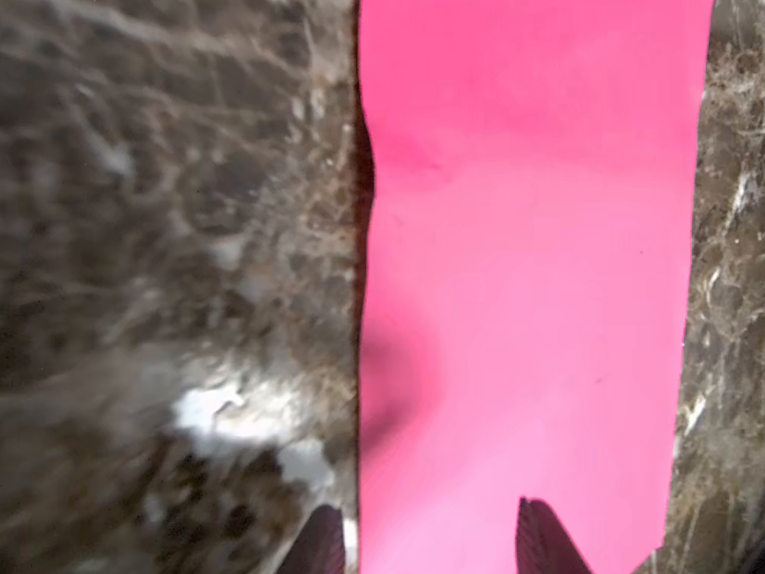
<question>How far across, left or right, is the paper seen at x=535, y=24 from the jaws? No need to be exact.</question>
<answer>right 1 inch</answer>
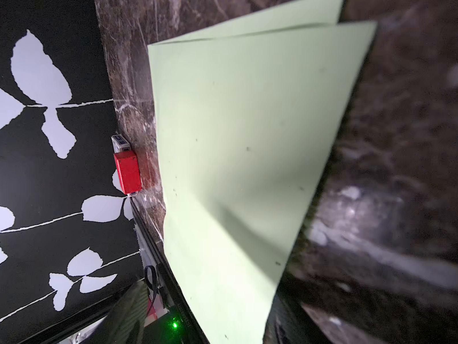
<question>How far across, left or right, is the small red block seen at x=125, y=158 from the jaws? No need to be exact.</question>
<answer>left 5 inches</answer>
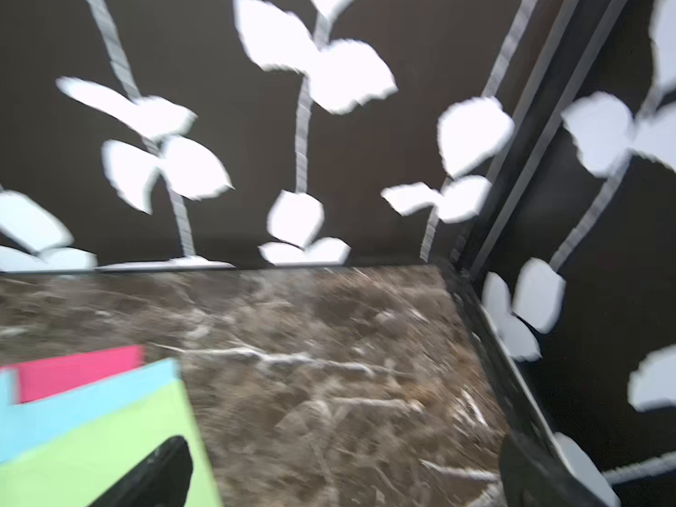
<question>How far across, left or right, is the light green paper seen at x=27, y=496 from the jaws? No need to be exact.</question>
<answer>left 11 inches</answer>
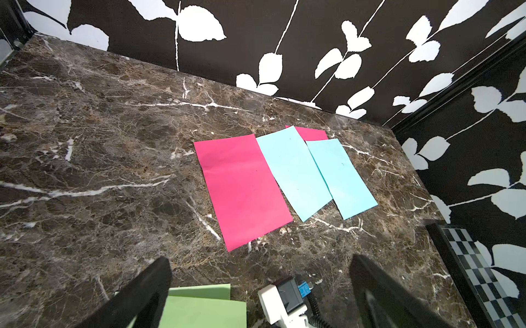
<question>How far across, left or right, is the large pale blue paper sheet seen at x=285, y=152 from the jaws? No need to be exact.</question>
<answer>right 3 inches</answer>
